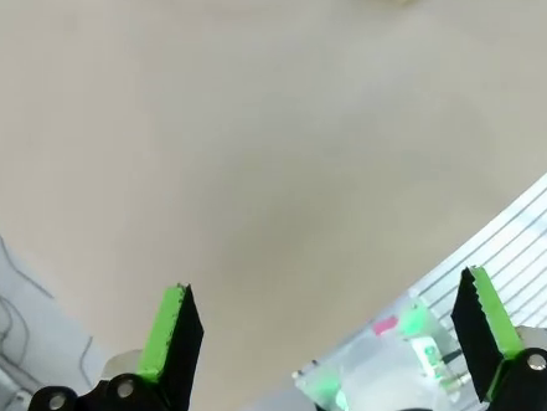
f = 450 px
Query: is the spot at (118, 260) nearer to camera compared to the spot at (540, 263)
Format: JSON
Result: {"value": true}
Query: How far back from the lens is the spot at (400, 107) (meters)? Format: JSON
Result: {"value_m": 0.469}
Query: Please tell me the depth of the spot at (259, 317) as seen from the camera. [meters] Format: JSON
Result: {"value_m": 0.496}
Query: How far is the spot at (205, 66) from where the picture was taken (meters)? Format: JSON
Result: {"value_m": 0.439}
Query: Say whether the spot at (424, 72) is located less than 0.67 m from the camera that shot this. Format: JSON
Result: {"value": true}
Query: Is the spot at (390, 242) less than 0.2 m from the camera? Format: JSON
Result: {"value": false}
